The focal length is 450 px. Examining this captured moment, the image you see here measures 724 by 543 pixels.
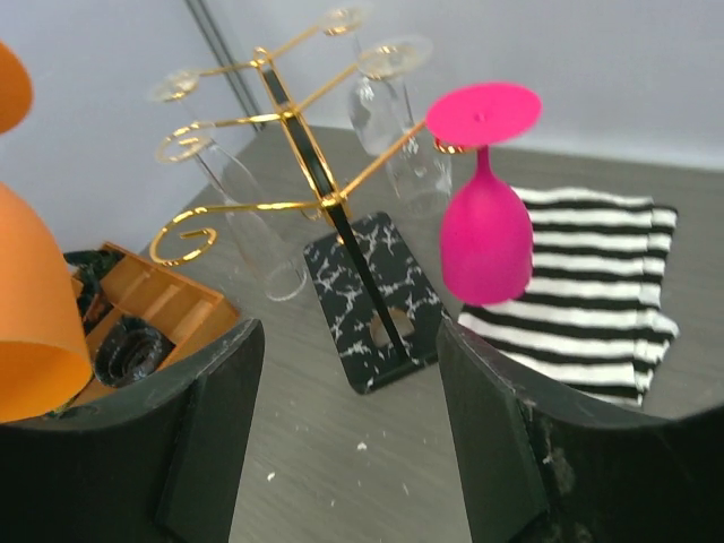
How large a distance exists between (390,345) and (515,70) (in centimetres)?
43.5

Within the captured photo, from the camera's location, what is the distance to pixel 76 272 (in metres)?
0.759

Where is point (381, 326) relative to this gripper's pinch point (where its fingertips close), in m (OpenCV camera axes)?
(0.034, 0.043, 0.399)

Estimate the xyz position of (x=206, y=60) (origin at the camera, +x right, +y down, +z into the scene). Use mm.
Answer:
(-305, -441, 898)

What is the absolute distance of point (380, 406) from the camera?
497mm

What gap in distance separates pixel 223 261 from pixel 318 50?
41.6 cm

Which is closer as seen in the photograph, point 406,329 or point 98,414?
point 98,414

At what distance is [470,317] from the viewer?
0.508m

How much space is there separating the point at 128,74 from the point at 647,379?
90.4 centimetres

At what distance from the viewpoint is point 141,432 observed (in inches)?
2.60

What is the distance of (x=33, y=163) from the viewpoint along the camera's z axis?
0.708m

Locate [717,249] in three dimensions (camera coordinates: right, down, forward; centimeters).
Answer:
(40.4, -3.1, 49.1)

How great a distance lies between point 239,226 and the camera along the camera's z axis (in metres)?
0.456

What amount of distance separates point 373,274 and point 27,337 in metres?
0.471

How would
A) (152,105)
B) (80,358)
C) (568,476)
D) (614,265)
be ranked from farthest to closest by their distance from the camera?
(152,105), (614,265), (80,358), (568,476)

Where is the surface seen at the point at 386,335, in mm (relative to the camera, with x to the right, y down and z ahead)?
(36, 70, 535)

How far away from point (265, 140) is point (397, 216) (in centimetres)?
42.8

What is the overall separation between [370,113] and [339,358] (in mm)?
312

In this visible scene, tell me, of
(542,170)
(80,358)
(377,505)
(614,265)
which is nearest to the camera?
(80,358)

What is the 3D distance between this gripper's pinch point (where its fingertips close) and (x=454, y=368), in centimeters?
3.9

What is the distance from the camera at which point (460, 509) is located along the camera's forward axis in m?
0.409

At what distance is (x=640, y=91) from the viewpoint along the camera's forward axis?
0.563 m

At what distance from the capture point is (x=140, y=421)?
2.64 inches

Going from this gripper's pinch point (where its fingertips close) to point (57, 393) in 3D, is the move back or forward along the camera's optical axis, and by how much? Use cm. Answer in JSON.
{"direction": "forward", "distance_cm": 2.4}

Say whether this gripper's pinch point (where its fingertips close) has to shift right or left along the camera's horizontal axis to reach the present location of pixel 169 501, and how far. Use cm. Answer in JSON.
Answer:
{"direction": "left", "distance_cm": 3.0}

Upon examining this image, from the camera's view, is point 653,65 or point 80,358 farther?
point 653,65

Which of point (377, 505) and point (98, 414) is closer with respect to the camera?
point (98, 414)
